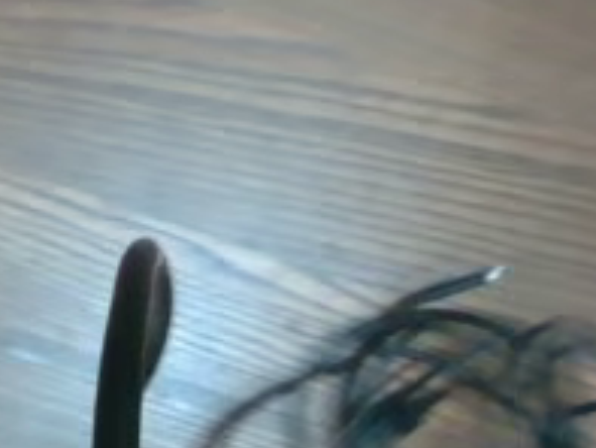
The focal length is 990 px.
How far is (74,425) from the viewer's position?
1.484 feet

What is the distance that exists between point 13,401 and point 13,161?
4.54 inches

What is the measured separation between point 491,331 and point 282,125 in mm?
152

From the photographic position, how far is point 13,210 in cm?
46.1

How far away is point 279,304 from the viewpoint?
19.61 inches

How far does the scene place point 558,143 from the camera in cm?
56.8

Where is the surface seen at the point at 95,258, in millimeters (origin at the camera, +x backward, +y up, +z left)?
(-471, -17, 100)

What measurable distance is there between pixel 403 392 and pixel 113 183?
18.0cm

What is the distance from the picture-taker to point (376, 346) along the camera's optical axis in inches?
20.12

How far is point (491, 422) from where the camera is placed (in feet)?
1.721

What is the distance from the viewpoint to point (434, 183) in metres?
0.538

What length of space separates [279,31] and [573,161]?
177 mm

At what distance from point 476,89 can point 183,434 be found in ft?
0.806

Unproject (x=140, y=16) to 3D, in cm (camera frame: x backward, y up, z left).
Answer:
(-50.1, 10.7, 8.2)

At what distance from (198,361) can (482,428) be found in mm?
152

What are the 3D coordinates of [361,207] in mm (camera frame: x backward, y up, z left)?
(-522, 9, -30)

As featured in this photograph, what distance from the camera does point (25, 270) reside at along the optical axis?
458 millimetres

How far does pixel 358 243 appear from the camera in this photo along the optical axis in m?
0.518
